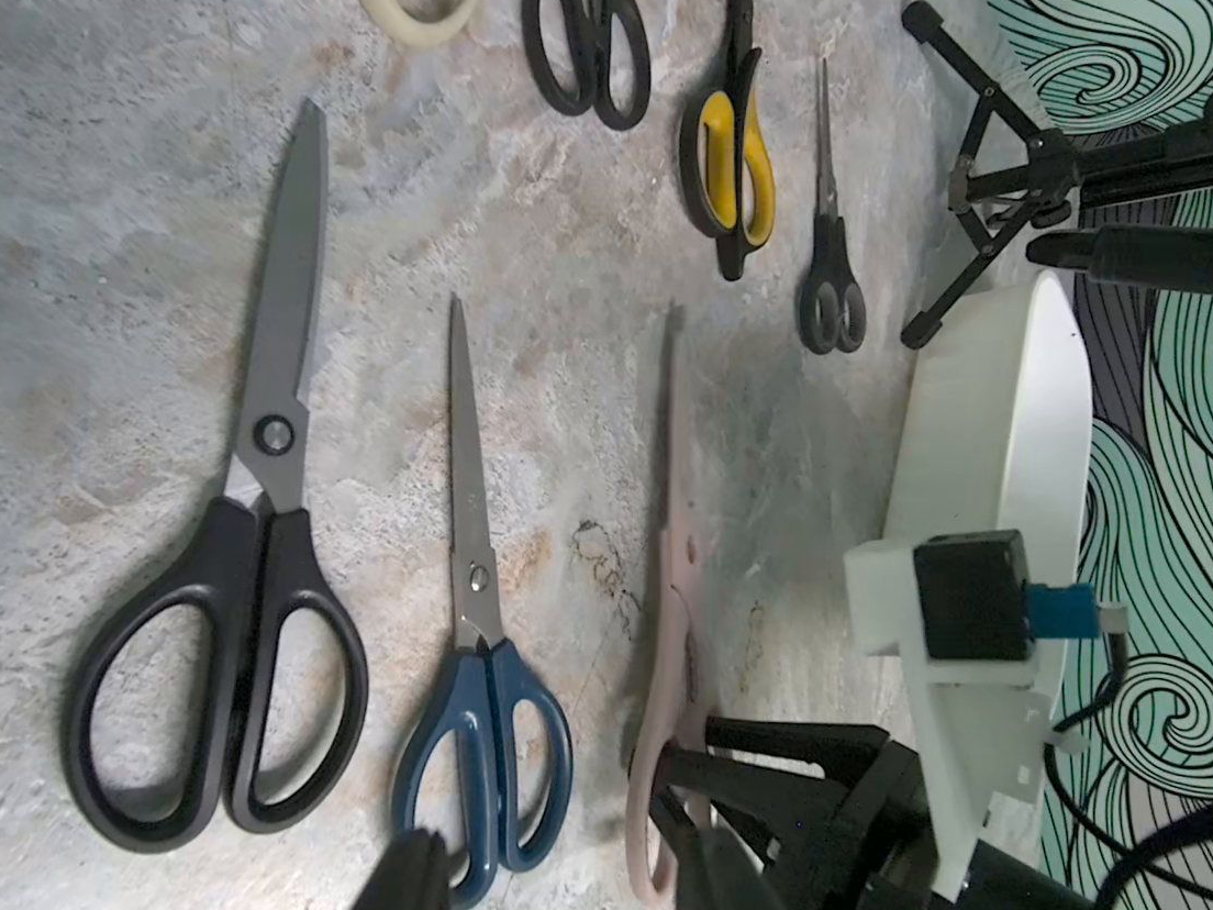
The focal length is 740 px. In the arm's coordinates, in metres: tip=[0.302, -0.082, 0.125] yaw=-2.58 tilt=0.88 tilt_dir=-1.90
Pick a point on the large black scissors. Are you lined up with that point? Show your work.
Large black scissors: pixel (244, 574)
Where the gripper would land if lowered vertically: (250, 691)
Gap right in the picture ≈ -0.002 m
Gap up in the picture ≈ 0.026 m
Picture right, in the arm's axes = (cos(yaw), sin(yaw)) = (cos(-2.58), sin(-2.58)) = (-0.846, -0.533)
Picture up, in the arm's axes = (-sin(yaw), cos(yaw)) = (0.533, -0.846)
Move = gap right * picture right + gap up * picture up = -0.002 * (-0.846, -0.533) + 0.026 * (0.533, -0.846) = (0.016, -0.021) m
Goal = tip + move = (0.302, -0.082) + (0.016, -0.021) = (0.318, -0.103) m
Length of the move = sqrt(0.016^2 + (-0.021)^2) = 0.026 m
Lined up (within 0.02 m)? 0.026 >= 0.02, so no
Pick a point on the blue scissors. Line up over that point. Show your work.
Blue scissors: pixel (486, 684)
Where the gripper would land if lowered vertically: (250, 691)
Gap right in the picture ≈ 0.072 m
Gap up in the picture ≈ -0.013 m
Picture right, in the arm's axes = (cos(yaw), sin(yaw)) = (cos(-2.58), sin(-2.58)) = (-0.846, -0.533)
Picture up, in the arm's axes = (-sin(yaw), cos(yaw)) = (0.533, -0.846)
Move = gap right * picture right + gap up * picture up = 0.072 * (-0.846, -0.533) + (-0.013) * (0.533, -0.846) = (-0.068, -0.027) m
Goal = tip + move = (0.302, -0.082) + (-0.068, -0.027) = (0.234, -0.109) m
Length of the move = sqrt((-0.068)^2 + (-0.027)^2) = 0.073 m
Lined up before moving (within 0.02 m)? 0.073 >= 0.02, so no
